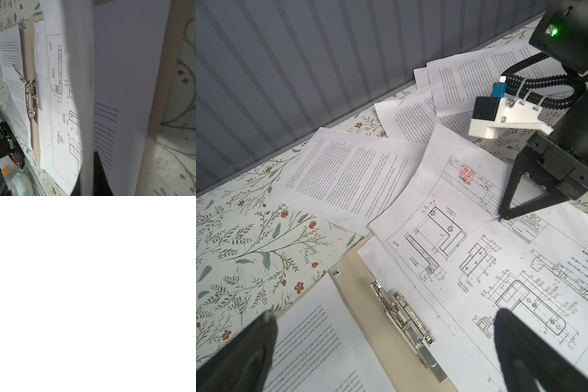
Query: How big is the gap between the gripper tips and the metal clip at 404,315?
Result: roughly 22.4 centimeters
